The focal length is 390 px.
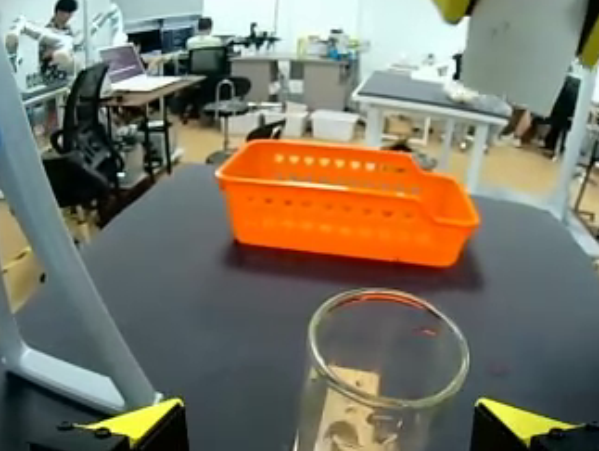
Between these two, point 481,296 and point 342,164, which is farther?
point 342,164

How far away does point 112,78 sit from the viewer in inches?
72.75

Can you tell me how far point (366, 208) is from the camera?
1.321 ft

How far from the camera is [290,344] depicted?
0.323 m

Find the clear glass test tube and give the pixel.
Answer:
(368, 401)

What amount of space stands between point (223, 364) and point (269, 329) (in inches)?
2.21

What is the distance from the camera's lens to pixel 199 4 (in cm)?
479.0

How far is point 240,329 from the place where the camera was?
33.7cm

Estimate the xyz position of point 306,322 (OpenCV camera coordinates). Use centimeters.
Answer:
(0.6, 8.7, 34.9)

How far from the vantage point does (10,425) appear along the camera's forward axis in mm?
218

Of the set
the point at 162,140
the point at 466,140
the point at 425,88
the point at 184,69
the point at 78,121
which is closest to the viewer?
the point at 78,121

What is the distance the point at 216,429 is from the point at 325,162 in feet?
1.245

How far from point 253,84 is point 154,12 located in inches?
105.93

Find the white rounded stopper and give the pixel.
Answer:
(523, 15)

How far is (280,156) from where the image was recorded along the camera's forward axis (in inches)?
21.23

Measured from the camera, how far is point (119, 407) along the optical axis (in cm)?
23.9

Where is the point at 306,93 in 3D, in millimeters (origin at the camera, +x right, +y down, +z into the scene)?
(59, -1273, 3656)

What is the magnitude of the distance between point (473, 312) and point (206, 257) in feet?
0.966

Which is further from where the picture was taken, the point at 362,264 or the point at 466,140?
the point at 466,140
